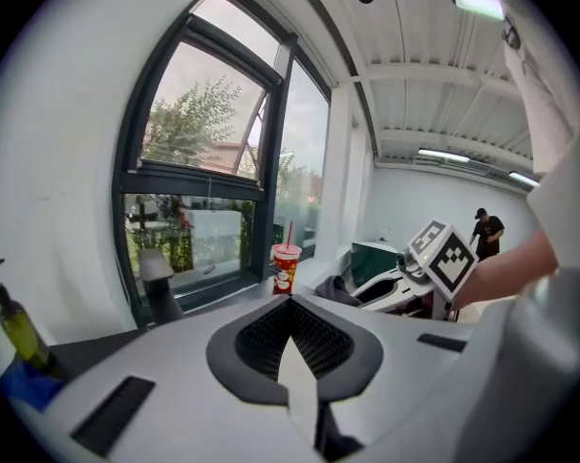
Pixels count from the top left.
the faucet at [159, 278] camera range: 13.0 cm
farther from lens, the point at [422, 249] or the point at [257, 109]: the point at [257, 109]
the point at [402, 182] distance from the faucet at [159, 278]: 469.4 cm
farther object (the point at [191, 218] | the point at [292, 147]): the point at [292, 147]
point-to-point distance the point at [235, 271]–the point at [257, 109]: 114.5 cm
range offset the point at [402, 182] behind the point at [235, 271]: 223.3 cm
